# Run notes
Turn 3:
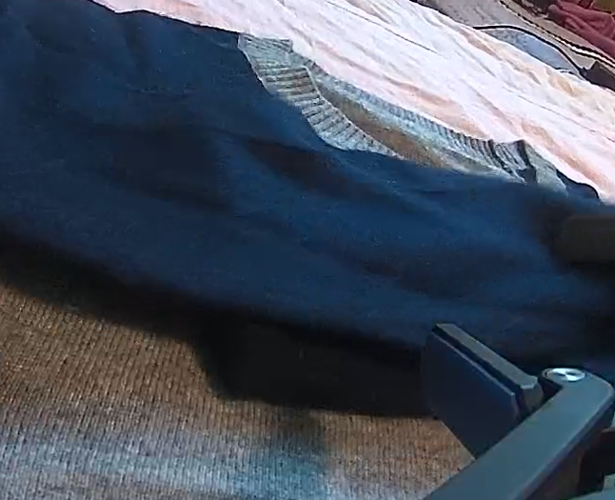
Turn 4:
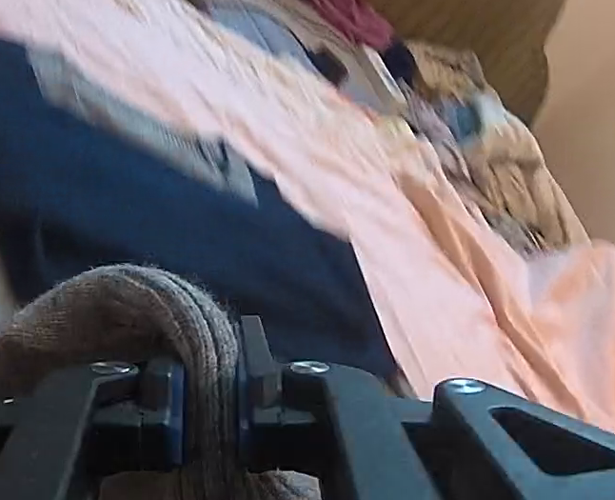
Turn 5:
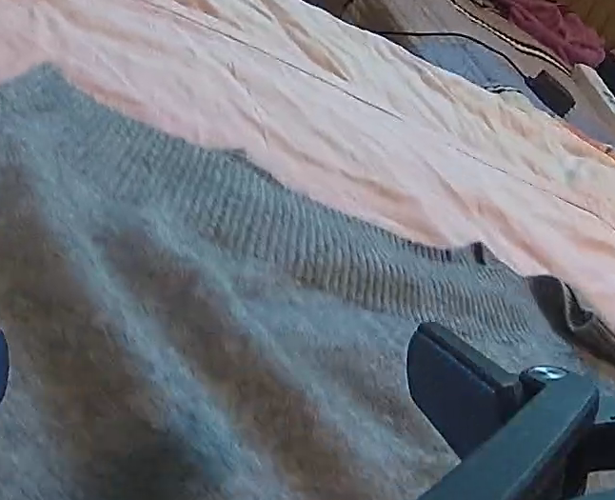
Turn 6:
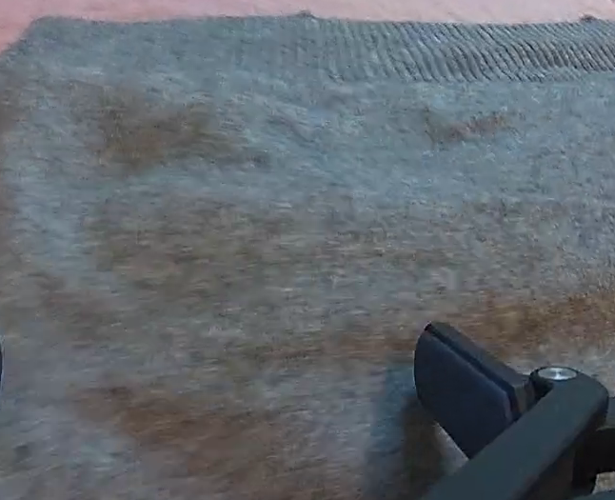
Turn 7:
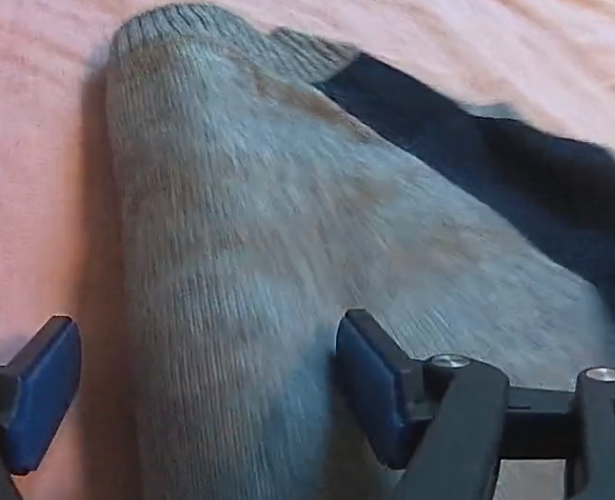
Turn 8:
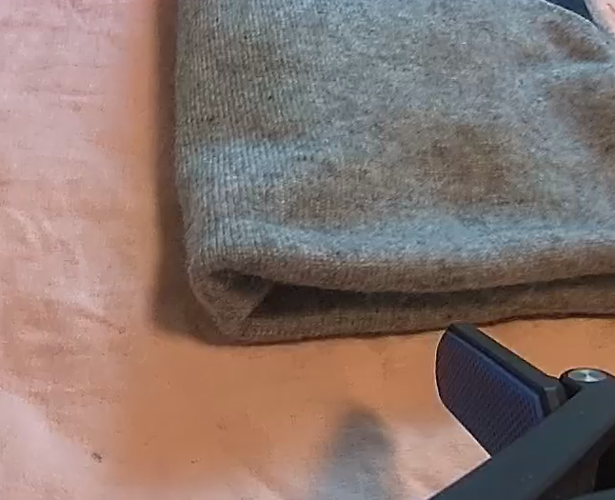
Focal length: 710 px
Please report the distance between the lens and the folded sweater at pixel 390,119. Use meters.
0.21 metres

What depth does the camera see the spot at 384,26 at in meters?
0.24 metres

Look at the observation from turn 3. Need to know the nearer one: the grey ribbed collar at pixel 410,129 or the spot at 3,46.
The spot at 3,46

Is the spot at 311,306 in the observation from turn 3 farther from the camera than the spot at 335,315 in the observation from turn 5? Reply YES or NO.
NO

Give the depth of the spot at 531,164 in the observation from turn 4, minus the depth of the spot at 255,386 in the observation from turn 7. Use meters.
1.45 metres

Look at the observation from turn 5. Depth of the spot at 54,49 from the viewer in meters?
0.31 metres

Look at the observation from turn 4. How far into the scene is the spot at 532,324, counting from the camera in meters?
0.85 metres

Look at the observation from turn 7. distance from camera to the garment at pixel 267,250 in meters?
0.16 metres

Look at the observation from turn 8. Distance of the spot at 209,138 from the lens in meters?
0.20 metres

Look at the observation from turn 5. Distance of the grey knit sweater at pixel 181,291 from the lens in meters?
0.22 metres

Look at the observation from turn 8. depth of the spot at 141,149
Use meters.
0.23 metres

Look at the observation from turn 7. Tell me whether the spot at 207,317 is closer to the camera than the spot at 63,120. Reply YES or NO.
YES

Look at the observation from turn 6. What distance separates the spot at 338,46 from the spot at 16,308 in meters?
0.18 metres

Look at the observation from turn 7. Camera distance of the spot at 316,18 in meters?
0.30 metres

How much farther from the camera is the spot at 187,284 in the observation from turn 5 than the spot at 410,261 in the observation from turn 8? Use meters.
0.04 metres

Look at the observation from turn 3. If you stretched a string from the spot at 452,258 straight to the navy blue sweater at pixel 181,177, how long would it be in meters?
0.08 metres

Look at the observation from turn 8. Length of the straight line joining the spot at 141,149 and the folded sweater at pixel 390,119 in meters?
0.08 metres

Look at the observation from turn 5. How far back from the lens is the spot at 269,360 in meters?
0.22 metres

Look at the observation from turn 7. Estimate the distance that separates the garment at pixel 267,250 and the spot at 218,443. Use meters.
0.05 metres

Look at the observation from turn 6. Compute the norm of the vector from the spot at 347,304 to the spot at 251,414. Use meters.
0.04 metres

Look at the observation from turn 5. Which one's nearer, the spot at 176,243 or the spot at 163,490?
The spot at 163,490

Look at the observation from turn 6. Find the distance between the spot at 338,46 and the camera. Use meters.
0.28 metres

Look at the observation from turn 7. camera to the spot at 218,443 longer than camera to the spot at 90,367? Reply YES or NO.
NO

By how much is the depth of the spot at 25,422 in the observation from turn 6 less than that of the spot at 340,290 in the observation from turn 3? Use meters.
0.03 metres

